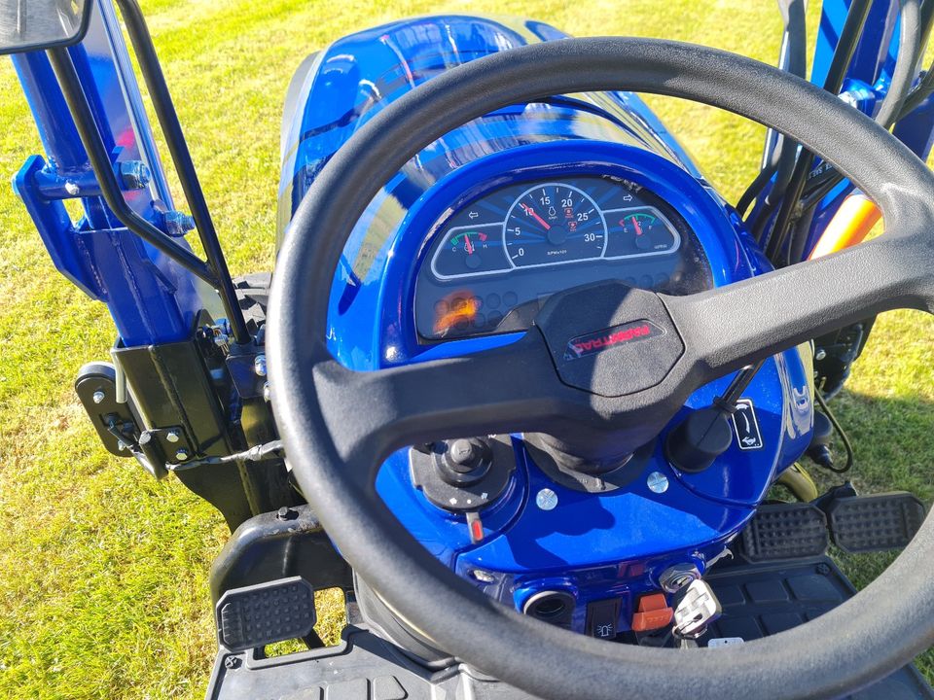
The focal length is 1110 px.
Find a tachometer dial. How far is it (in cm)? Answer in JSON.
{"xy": [554, 227], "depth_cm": 98.6}
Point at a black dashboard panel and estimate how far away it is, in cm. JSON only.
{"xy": [549, 252], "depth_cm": 98.9}
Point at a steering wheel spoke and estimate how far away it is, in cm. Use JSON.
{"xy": [438, 400], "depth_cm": 69.4}
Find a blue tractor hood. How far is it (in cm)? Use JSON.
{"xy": [414, 62], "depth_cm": 123.7}
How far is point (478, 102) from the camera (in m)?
0.764
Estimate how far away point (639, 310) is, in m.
0.751
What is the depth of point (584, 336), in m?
0.740
